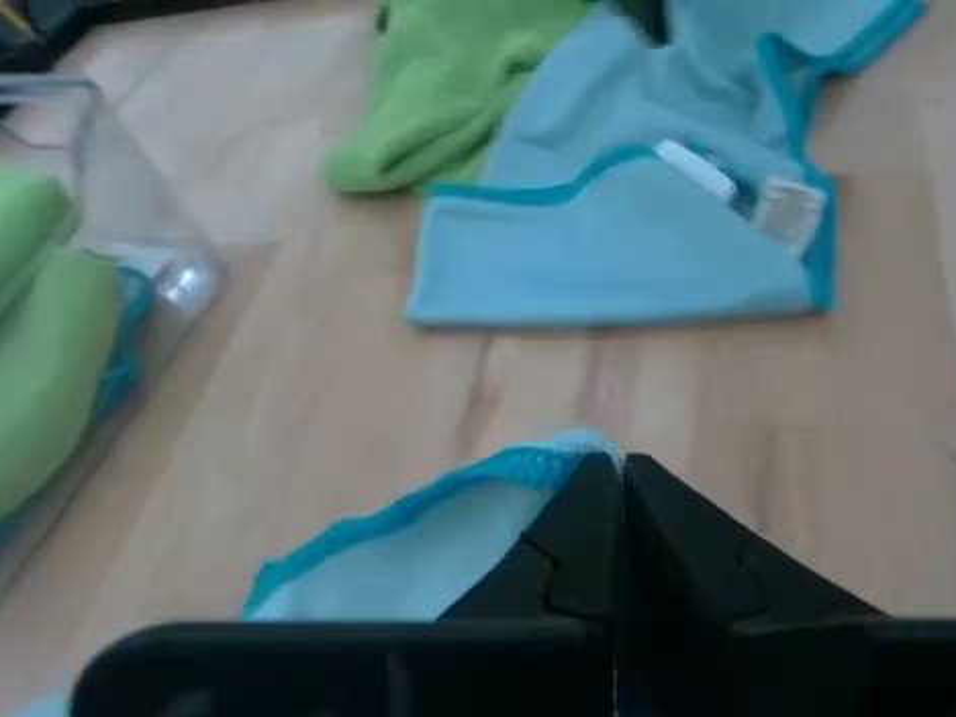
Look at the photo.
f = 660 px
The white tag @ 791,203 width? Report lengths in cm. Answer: 2.7 centimetres
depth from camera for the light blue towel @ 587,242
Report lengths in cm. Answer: 30.7 centimetres
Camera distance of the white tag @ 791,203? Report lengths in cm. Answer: 27.3 centimetres
